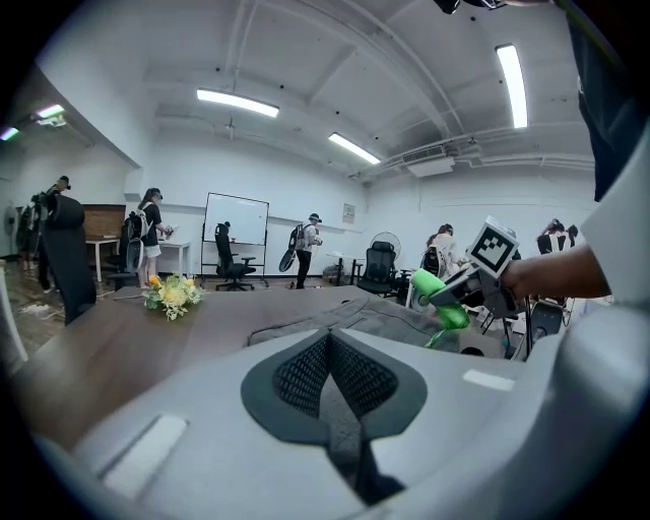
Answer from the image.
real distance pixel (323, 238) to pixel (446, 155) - 10.6 feet.
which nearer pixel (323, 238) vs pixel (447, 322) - Pixel (447, 322).
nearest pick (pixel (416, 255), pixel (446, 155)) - Pixel (446, 155).
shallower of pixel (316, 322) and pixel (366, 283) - Pixel (316, 322).
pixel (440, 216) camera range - 9.0 feet.
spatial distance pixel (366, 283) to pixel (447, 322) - 6.9 feet.
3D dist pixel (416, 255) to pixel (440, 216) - 3.2 feet.
